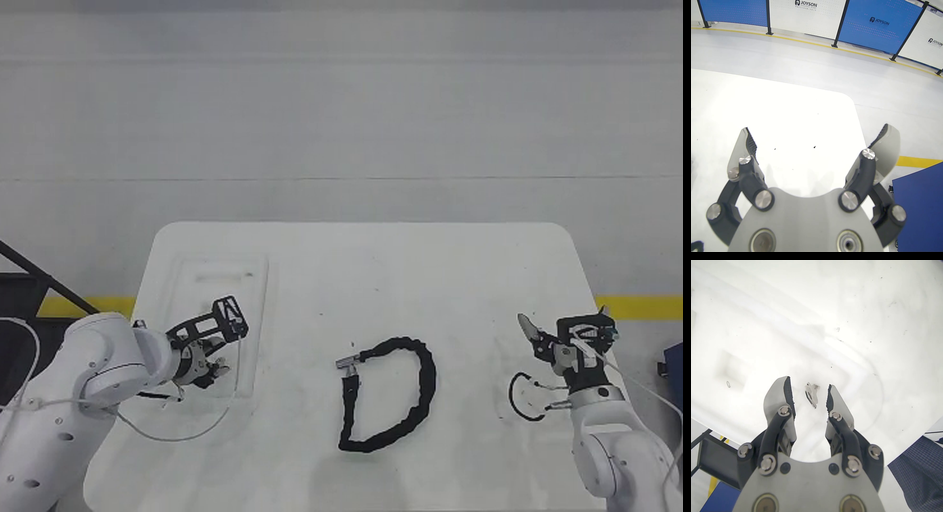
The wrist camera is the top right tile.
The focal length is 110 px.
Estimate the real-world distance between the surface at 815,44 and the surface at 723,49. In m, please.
approx. 1.68 metres
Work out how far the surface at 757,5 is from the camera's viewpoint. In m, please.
approx. 1.84 metres
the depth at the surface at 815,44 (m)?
approx. 2.30 metres
